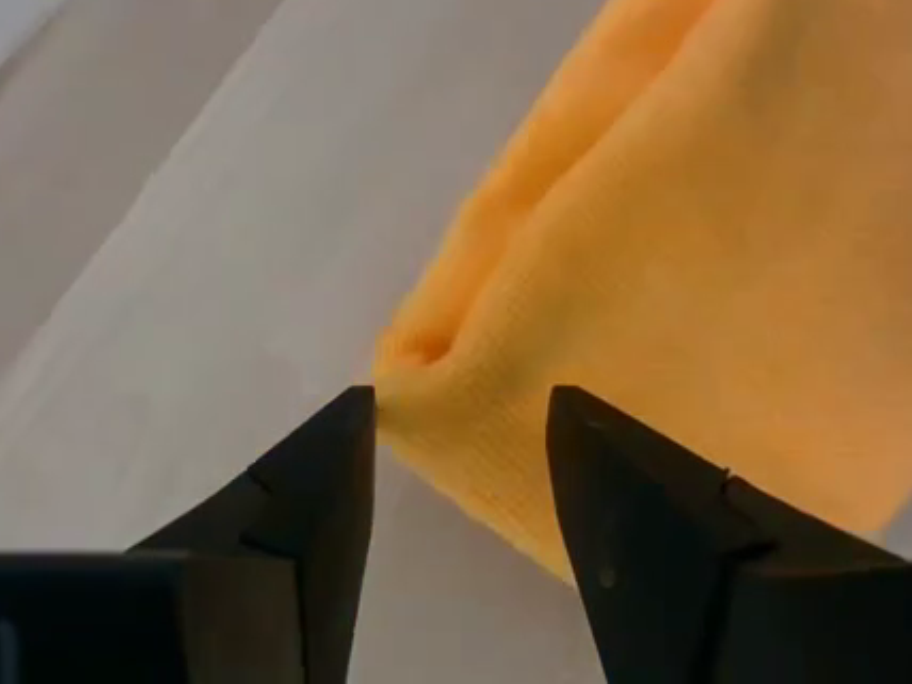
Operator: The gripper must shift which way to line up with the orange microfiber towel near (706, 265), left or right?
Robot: From what I can see, right.
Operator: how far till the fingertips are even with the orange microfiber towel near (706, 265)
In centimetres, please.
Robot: The orange microfiber towel near (706, 265) is 2.8 centimetres ahead.
